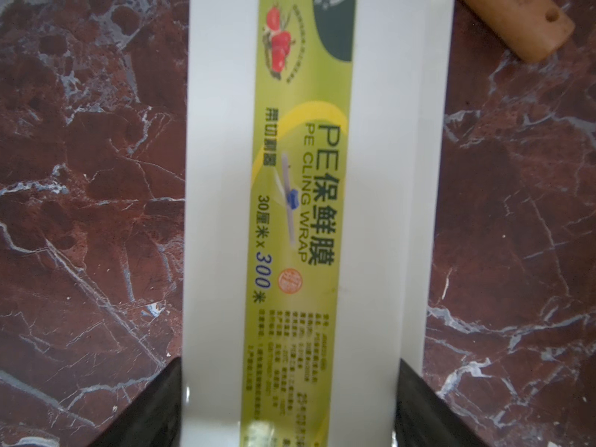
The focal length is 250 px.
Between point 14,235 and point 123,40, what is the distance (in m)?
0.15

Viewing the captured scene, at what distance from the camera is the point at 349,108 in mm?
76

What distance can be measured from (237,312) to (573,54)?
0.797 feet

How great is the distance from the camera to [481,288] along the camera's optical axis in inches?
6.83

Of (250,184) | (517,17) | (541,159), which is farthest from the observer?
(541,159)

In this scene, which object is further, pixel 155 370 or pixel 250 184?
pixel 155 370

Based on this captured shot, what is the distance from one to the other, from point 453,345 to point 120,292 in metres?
0.24

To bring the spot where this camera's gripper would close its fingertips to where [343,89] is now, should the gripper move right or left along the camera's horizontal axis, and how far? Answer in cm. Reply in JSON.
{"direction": "right", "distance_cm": 1.8}

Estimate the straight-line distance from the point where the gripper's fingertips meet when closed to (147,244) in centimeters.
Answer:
13.4

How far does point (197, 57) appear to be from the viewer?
75 mm

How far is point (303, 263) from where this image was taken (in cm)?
7.9

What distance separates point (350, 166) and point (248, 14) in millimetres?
51

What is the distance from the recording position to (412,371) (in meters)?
0.09

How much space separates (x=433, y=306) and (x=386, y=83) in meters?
0.15

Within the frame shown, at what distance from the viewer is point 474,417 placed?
0.18 m

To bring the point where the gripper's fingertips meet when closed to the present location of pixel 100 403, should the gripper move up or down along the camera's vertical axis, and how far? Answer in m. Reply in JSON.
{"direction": "down", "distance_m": 0.075}

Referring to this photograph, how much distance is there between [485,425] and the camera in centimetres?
17.8

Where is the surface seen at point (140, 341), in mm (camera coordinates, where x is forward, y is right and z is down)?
(176, -114, 80)

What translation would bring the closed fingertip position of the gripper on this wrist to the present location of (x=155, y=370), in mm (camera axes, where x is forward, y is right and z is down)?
(82, -99, 49)

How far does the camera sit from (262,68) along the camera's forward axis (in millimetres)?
74

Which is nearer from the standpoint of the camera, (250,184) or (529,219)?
(250,184)

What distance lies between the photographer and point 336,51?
74 mm

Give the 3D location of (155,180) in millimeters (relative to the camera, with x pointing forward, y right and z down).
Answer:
(170, -99, -28)

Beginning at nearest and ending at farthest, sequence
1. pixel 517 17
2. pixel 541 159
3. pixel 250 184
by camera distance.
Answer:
pixel 250 184
pixel 517 17
pixel 541 159

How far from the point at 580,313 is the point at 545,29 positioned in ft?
0.54

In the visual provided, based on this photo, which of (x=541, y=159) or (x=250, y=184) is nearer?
(x=250, y=184)

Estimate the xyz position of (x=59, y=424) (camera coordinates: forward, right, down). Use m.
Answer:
(0.179, -0.182, 0.142)
